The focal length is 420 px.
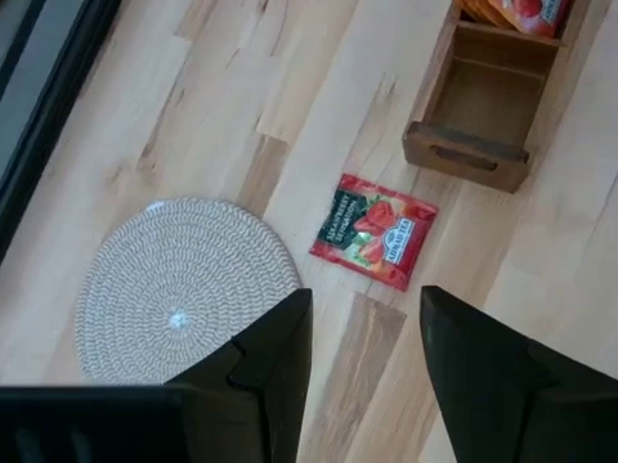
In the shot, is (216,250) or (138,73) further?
(138,73)

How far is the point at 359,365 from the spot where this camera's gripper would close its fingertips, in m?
0.199

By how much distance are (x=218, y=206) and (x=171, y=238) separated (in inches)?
1.85

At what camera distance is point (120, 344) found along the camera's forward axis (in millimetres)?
341

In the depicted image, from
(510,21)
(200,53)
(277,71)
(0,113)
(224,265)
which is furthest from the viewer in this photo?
(0,113)

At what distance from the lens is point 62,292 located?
0.374m

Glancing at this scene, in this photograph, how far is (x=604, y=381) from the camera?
0.058 m

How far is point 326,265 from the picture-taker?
1.014 ft

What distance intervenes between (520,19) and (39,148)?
1.337ft

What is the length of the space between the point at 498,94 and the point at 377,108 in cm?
8.6

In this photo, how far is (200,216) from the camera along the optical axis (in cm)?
33.7

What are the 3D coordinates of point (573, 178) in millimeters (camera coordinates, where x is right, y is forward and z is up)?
(177, 269, 36)

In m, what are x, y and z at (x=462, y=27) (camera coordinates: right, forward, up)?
(0.095, 0.251, 0.125)

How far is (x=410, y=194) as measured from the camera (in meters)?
0.299

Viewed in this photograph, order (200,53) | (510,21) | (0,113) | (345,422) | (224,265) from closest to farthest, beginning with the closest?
(510,21) → (345,422) → (224,265) → (200,53) → (0,113)

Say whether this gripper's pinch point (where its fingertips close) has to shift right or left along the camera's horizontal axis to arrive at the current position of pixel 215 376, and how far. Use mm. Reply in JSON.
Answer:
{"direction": "left", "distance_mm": 30}

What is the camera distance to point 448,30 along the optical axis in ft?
0.843

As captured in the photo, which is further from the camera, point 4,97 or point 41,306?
point 4,97

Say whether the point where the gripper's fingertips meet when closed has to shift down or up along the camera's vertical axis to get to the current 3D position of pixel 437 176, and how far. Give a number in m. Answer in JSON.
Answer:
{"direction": "up", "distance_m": 0.059}

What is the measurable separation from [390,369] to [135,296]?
209mm

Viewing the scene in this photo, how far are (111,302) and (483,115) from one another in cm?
32.2

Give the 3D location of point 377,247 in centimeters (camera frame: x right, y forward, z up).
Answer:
(4.9, 29.6, -1.2)

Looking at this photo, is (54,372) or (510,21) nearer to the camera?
(510,21)

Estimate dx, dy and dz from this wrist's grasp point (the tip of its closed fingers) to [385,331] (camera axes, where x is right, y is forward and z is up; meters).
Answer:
(0.038, 0.181, -0.050)

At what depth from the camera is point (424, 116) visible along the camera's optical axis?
282mm

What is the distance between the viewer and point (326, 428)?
0.957 feet

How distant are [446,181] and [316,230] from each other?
0.101m
